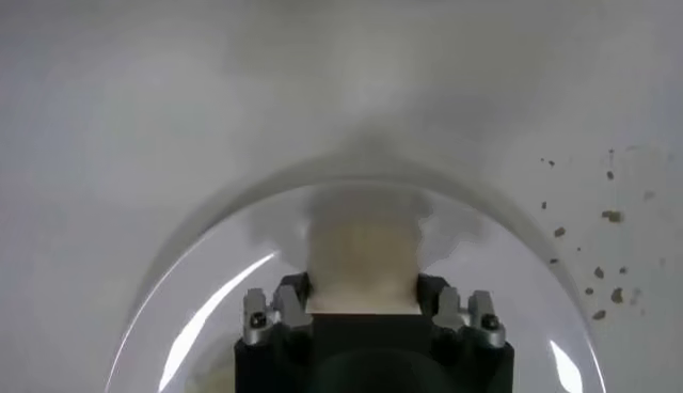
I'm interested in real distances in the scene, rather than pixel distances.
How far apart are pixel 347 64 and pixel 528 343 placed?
230 millimetres

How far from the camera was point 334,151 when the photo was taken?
25.3 centimetres

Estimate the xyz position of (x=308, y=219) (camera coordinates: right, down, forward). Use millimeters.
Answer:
(-24, 12, 230)

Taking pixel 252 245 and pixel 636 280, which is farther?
pixel 636 280

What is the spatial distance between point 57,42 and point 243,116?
0.146 meters

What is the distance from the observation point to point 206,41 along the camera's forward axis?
254 millimetres

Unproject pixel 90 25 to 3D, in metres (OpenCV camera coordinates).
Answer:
(-0.185, -0.127, 0.254)

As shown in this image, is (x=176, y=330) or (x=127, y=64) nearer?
(x=176, y=330)

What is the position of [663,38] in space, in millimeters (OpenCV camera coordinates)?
(236, -120, 262)

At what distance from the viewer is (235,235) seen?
0.740 feet

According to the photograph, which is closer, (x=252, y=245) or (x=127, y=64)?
(x=252, y=245)

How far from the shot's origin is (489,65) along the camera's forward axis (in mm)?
259

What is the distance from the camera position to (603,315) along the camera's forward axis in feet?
0.828

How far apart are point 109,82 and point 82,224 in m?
0.102

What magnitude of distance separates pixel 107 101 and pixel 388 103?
202 mm

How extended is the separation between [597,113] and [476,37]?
0.345 ft

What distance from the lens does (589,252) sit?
0.254m

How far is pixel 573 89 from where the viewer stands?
0.851 ft

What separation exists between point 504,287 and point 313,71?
200mm

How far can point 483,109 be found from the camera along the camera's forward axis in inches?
10.13

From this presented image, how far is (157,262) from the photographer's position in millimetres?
245
